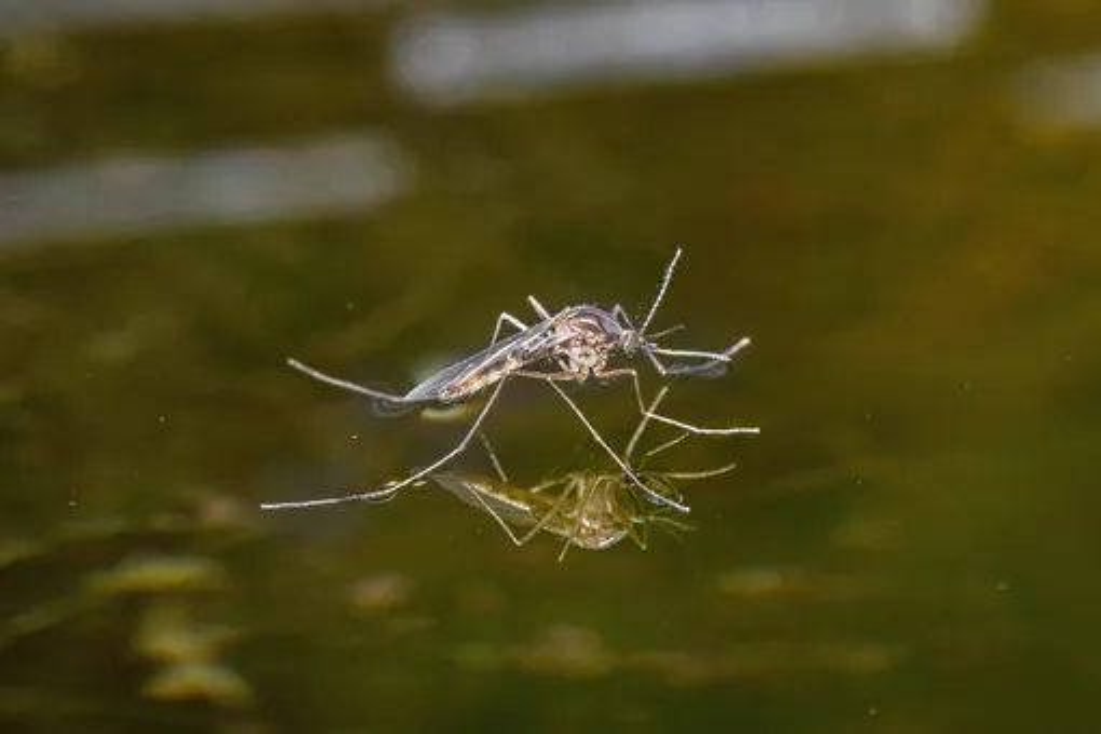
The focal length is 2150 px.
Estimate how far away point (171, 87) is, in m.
0.067
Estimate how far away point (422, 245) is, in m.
0.058
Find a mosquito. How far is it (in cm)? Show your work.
Location: (534, 348)
Endpoints: (266, 504), (745, 340)
Size in the image = √((745 − 266)² + (504 − 340)²) = 506 px
Actual size ≈ 1.2 cm
Depth = focal length × actual size ÷ size in the image = 2150 × 1.2 ÷ 506 = 5.1 cm
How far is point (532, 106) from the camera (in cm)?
6.6
